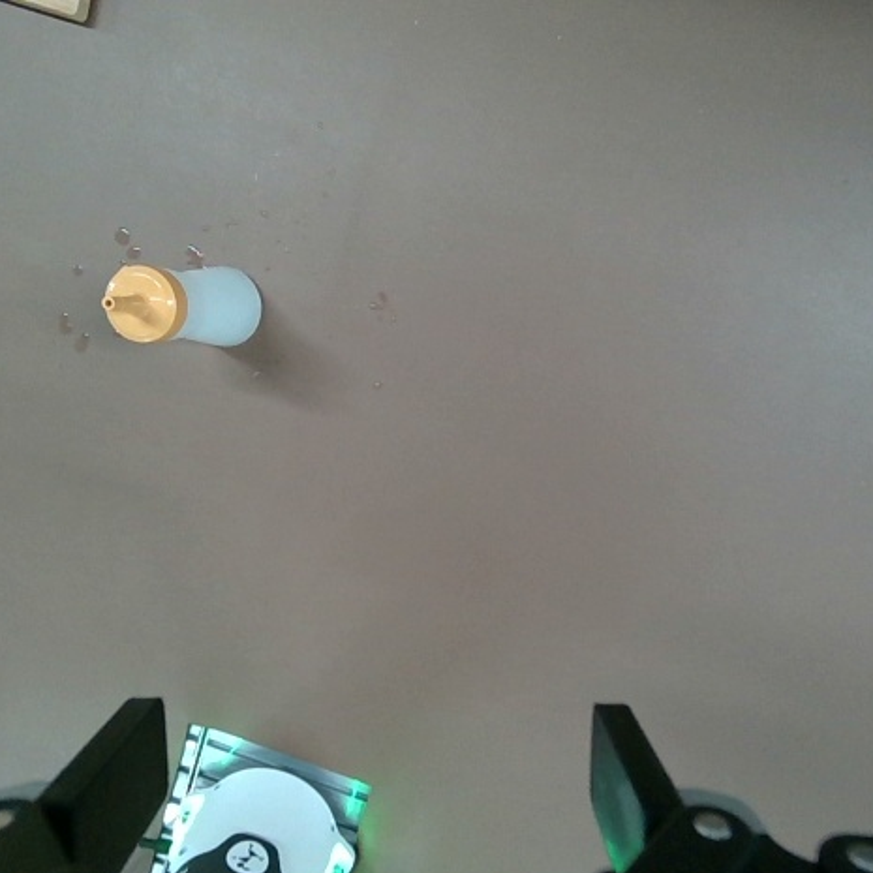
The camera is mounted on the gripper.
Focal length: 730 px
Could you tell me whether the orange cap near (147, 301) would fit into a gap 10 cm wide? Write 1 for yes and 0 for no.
1
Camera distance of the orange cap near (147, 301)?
About 0.501 m.
